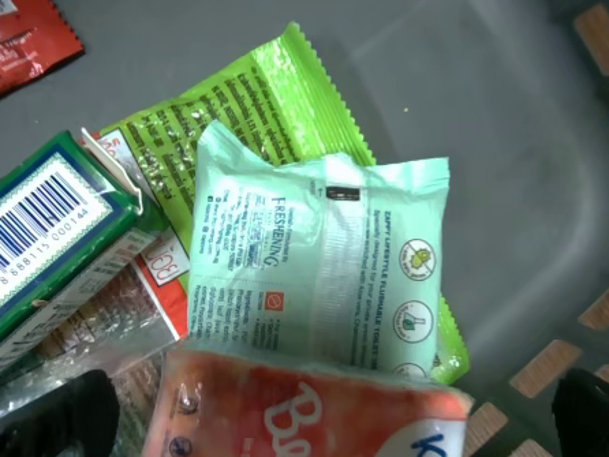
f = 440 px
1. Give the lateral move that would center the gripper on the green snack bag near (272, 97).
Roughly 2.1cm to the left for the green snack bag near (272, 97).
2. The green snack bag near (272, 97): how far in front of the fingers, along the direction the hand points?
8.2cm more.
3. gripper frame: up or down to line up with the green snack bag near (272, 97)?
For pointing at the green snack bag near (272, 97), the required vertical shift in gripper coordinates is up.
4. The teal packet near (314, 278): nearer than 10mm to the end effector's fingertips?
no
